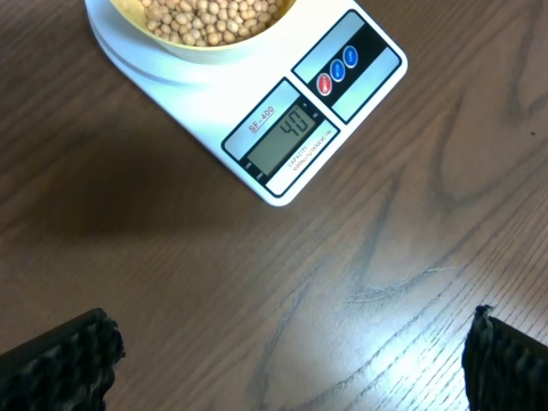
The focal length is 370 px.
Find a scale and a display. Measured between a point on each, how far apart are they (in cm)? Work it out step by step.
Scale: at (273, 107), depth ≈ 26.0 cm
Display: at (293, 129), depth ≈ 26.2 cm
Offset in the image plane ≈ 2.1 cm
Depth offset = 26.2 - 26.0 = 0.2 cm
Straight-line distance = √(offset in the image plane² + depth offset²) = √(2.1² + 0.2²) = 2.1 cm
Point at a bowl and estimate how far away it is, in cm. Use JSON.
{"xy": [219, 55], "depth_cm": 22.3}
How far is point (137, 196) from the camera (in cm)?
26.7
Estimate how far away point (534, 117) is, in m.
0.299
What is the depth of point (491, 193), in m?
0.290
